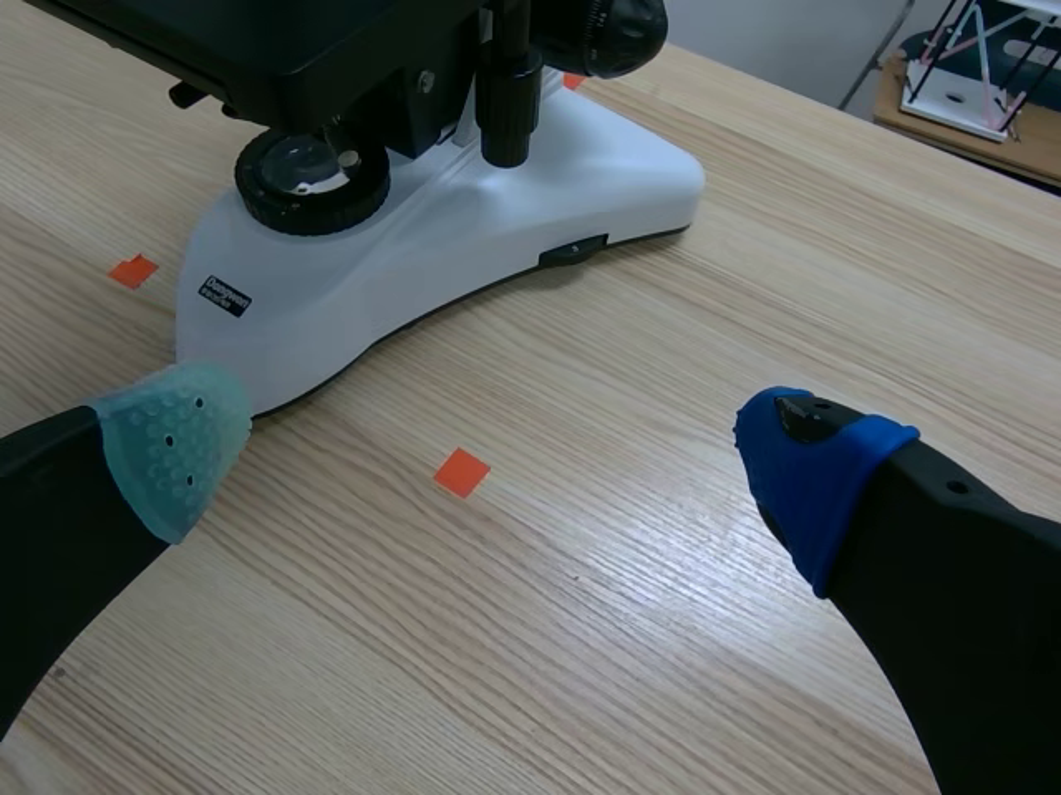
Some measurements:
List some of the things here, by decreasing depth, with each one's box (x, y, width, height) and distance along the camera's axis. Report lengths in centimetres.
1. white metal frame: [900, 0, 161, 142]; 101.1 cm
2. orange tape square: [108, 253, 49, 37]; 34.4 cm
3. orange tape square: [434, 449, 57, 50]; 30.3 cm
4. white microscope: [30, 0, 675, 414]; 28.4 cm

